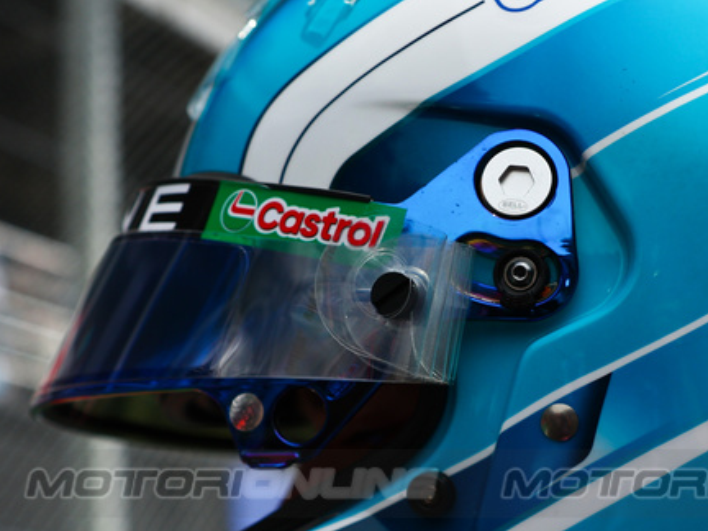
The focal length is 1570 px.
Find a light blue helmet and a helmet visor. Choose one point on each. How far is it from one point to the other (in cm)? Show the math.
Light blue helmet: at (580, 325), depth: about 47.6 cm
Helmet visor: at (258, 317), depth: about 49.4 cm
Difference in the image plane: about 10.1 cm
Depth difference = 49.4 - 47.6 = 1.8 cm
Straight-line distance = sqrt(difference in the image plane^2 + depth difference^2) = sqrt(10.1^2 + 1.8^2) = 10.3 cm
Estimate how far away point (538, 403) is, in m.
0.48
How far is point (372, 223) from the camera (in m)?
0.49
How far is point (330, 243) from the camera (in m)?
0.49
